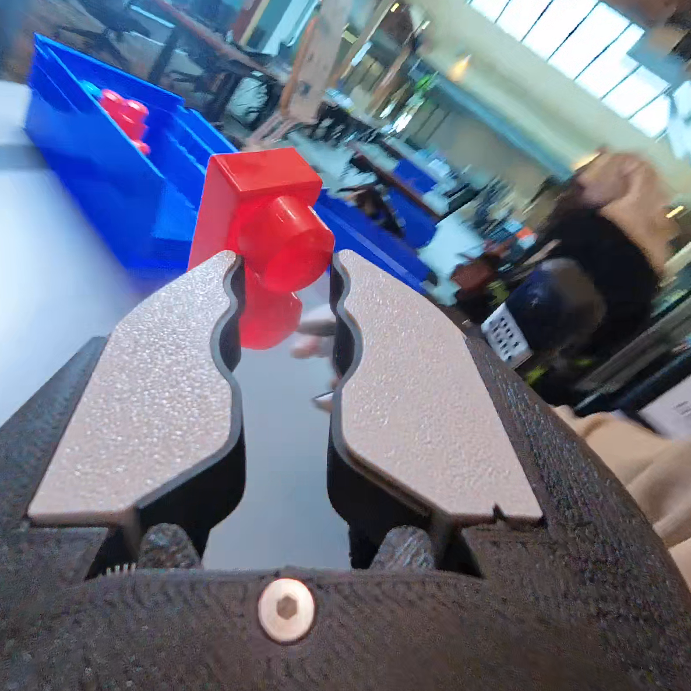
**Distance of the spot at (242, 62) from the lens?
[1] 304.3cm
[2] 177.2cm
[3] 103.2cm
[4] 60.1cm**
[1] 304.3cm

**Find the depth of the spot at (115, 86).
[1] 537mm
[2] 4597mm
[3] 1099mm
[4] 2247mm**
[1] 537mm

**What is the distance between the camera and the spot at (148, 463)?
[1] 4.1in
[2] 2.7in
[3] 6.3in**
[2] 2.7in

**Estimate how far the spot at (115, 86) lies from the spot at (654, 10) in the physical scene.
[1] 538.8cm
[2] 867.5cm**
[1] 538.8cm

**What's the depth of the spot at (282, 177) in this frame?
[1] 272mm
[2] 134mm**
[2] 134mm

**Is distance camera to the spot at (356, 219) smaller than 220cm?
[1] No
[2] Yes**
[2] Yes

